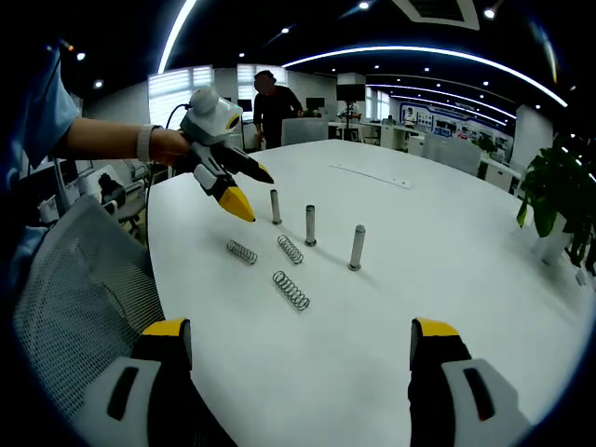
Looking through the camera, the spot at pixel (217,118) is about 21.0 centimeters away.
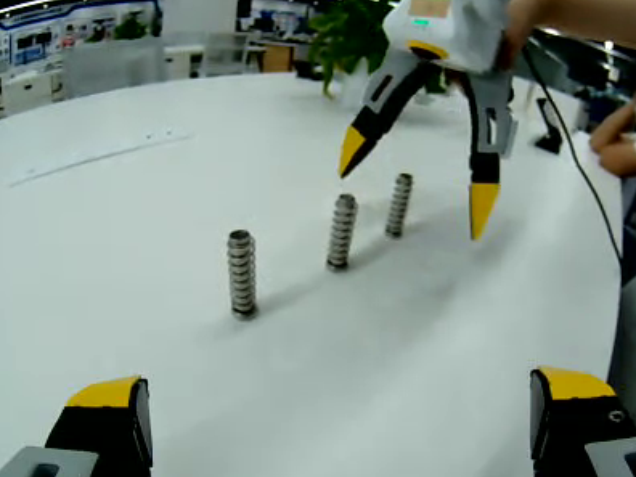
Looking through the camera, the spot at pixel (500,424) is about 14.9 centimeters away.
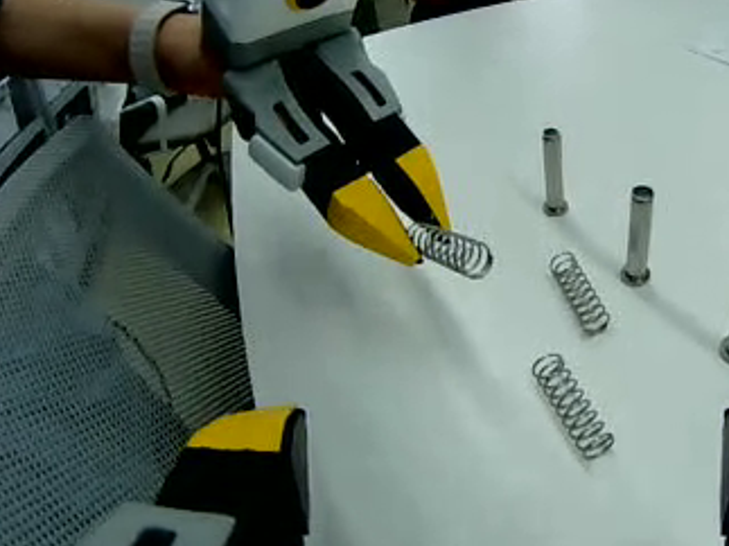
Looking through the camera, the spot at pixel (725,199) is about 25.3 centimeters away.
